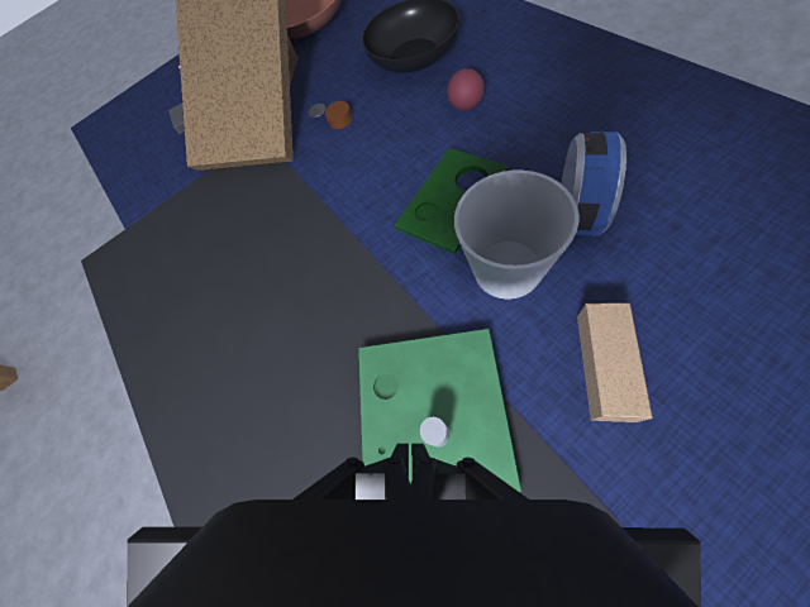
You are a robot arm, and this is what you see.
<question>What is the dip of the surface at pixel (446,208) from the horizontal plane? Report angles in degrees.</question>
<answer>0</answer>
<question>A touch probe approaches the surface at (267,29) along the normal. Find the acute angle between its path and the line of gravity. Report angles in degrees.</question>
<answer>28</answer>
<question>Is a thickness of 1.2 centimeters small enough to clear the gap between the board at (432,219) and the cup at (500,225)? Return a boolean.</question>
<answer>true</answer>
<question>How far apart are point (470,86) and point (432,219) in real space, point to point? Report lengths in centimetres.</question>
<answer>16.6</answer>
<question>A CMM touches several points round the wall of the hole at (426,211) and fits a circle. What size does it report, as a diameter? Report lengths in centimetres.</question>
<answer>2.5</answer>
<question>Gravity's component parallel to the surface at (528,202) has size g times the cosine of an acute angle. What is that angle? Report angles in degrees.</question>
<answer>10</answer>
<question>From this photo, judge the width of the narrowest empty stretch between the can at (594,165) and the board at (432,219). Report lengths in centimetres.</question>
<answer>5.9</answer>
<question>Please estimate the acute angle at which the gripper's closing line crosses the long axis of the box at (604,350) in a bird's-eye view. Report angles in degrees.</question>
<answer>86</answer>
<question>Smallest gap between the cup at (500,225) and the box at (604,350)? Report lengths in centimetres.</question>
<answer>3.9</answer>
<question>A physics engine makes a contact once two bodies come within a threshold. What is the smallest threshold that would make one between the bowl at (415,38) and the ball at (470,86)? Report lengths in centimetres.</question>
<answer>5.0</answer>
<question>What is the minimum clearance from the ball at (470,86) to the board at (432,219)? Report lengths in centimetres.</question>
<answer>5.6</answer>
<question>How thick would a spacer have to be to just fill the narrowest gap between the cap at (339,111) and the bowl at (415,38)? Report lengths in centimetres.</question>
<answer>6.5</answer>
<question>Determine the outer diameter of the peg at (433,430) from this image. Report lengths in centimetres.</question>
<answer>1.9</answer>
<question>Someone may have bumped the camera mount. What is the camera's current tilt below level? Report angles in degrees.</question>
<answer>64</answer>
